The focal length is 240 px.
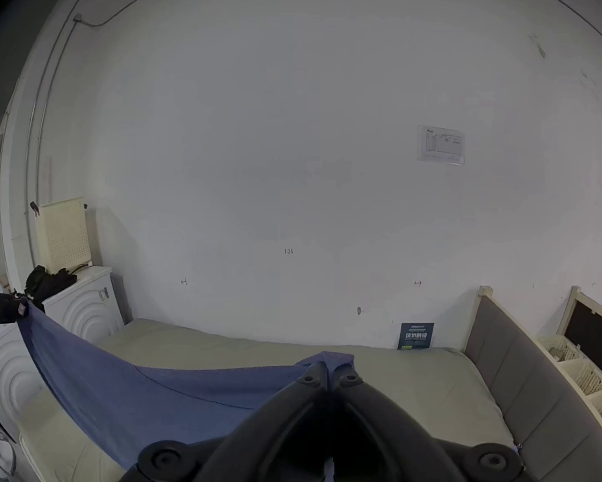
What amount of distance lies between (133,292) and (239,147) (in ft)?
4.061

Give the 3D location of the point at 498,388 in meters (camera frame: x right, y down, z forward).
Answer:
(0.725, 0.541, 0.537)

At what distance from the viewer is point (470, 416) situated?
0.508 m

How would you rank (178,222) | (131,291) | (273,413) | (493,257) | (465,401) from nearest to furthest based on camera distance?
(273,413), (465,401), (493,257), (178,222), (131,291)

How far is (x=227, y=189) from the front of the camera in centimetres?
109.8

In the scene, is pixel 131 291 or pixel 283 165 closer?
pixel 283 165

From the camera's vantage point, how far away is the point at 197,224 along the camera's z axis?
1169 mm

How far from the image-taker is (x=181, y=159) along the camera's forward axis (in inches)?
44.28

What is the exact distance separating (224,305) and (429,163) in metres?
1.239

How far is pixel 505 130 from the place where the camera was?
2.471ft

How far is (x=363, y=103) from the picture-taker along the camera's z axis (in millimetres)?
896

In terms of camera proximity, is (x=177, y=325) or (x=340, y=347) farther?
(x=177, y=325)

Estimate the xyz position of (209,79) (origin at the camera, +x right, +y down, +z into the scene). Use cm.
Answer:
(-50.8, -85.6, 101.2)

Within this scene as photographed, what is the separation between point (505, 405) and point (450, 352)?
1.475 ft

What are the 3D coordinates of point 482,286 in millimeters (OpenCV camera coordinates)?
(859, 201, 873)

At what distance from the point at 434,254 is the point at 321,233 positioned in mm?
531

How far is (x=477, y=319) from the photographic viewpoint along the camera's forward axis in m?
0.842

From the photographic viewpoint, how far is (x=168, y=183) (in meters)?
1.167

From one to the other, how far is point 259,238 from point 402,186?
0.685 metres

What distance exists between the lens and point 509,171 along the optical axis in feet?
2.591

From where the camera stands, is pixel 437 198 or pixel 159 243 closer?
pixel 437 198

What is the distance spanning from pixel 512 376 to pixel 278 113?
56.14 inches

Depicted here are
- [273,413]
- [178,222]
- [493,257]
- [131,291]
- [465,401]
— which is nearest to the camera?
[273,413]
